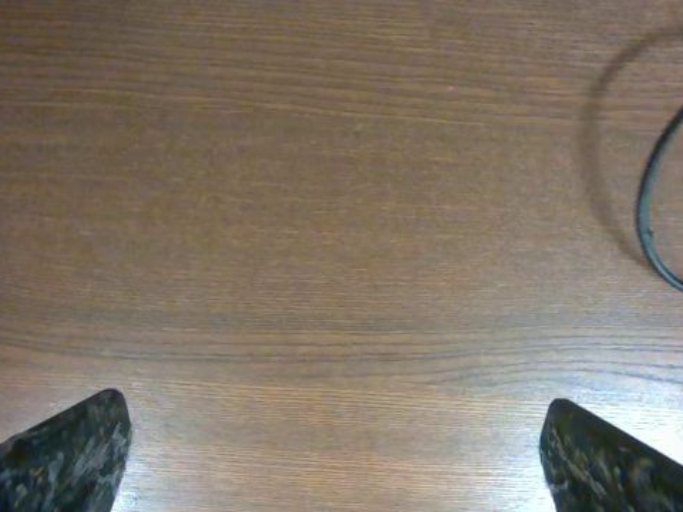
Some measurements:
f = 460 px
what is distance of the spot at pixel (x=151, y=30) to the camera 12 in
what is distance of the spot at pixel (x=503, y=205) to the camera 12 in
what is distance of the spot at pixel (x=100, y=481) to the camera 3 in
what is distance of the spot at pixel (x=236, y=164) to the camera 12 in
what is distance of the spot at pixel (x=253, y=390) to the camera 12 in
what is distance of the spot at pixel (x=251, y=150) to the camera 12 in
